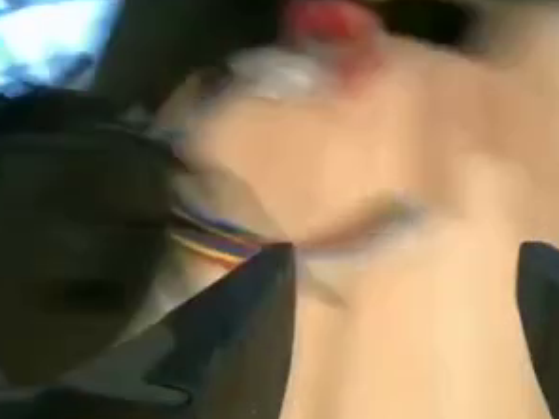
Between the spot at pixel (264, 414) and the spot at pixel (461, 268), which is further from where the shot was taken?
That would be the spot at pixel (461, 268).

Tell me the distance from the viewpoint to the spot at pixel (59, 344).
Around 0.142 metres.

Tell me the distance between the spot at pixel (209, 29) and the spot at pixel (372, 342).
About 0.246 metres.

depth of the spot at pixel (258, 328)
Roughly 0.075 metres from the viewpoint.

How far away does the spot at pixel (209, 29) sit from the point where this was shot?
0.172 metres, roughly.

